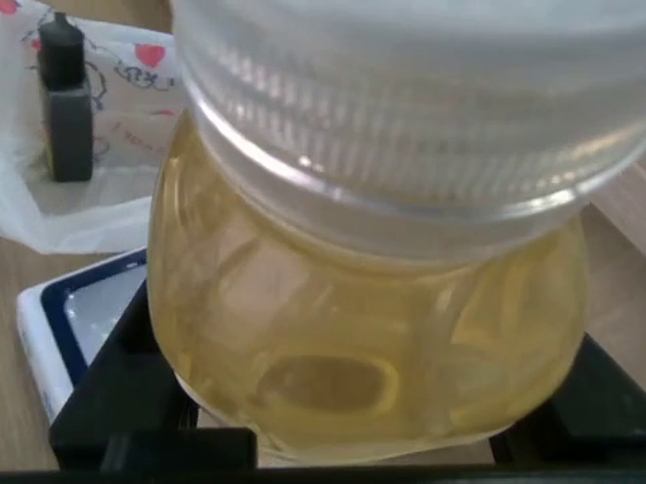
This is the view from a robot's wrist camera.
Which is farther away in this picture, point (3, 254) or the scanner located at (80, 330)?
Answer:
point (3, 254)
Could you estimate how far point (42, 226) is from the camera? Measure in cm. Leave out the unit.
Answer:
29.2
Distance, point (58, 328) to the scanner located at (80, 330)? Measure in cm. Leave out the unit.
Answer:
1.3
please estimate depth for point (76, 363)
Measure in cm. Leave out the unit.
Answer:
25.4
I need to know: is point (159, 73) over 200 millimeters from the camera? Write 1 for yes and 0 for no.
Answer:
1
